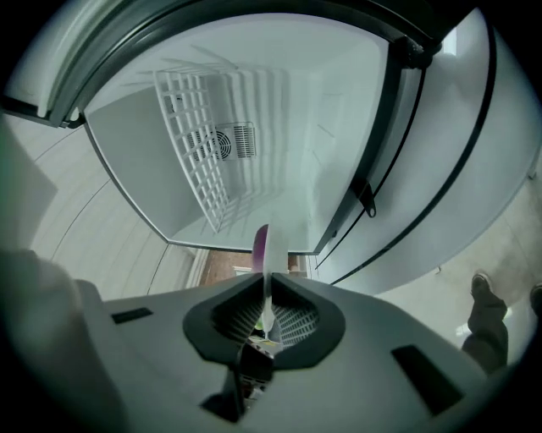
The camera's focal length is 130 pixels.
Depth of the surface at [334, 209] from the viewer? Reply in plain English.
The surface at [334, 209] sits about 7.8 inches away.
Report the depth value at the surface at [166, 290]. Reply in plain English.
Roughly 73.0 inches from the viewpoint.
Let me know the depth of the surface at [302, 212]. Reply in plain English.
Roughly 15.1 inches from the viewpoint.
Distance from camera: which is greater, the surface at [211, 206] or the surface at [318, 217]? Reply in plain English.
The more distant is the surface at [211, 206].
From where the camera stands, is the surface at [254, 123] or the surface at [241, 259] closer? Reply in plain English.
The surface at [254, 123] is in front.
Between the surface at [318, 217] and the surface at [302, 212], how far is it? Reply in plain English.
Approximately 4.9 inches.
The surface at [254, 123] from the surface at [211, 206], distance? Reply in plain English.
approx 9.4 inches
